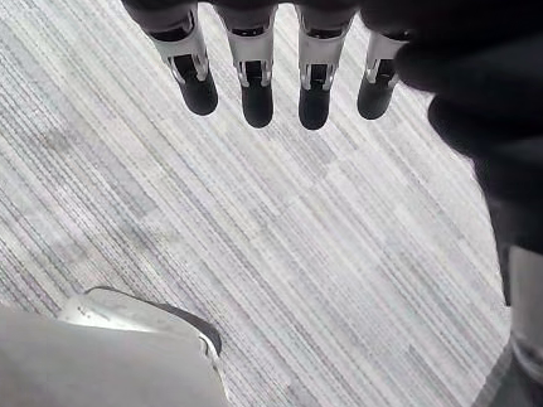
### please estimate depth for pixel [503, 250]
Answer in inches. Just the number.
3.0

### I'm wondering how far the floor at pixel [301, 252] is from pixel [314, 54]. Answer in inches. Just the number.
19.6

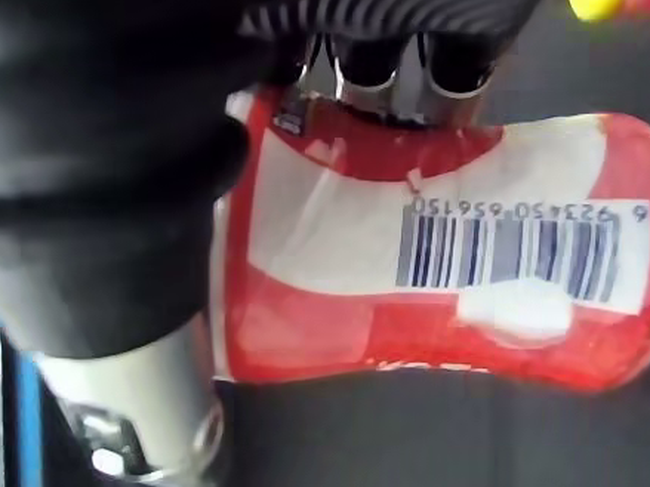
### please estimate depth for pixel [265, 299]
Answer in inches. Just the number.
3.4

### I'm wondering how far the red chips can at pixel [468, 246] is from pixel [265, 299]. Answer in inches. Just the number.
1.7

